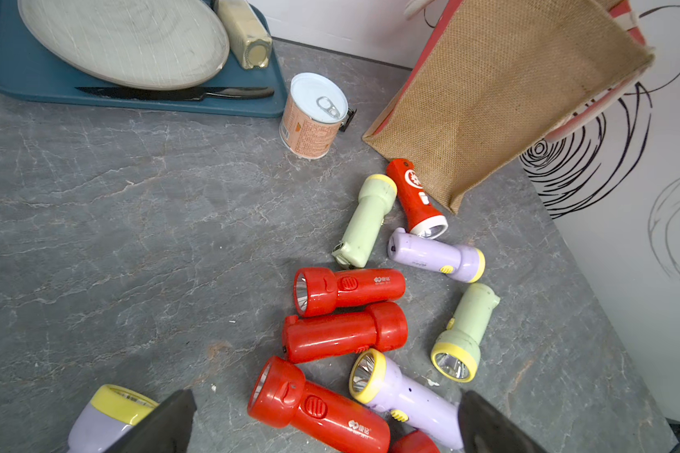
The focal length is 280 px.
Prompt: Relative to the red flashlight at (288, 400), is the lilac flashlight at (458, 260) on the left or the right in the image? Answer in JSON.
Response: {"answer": "right"}

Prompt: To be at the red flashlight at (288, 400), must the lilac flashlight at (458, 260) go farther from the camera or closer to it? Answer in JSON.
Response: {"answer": "closer"}

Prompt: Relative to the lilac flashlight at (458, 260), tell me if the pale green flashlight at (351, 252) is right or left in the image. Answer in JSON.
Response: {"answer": "left"}

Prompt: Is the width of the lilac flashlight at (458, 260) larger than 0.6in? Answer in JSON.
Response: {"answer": true}

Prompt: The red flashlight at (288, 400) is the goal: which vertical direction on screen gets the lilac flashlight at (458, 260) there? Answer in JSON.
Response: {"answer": "down"}

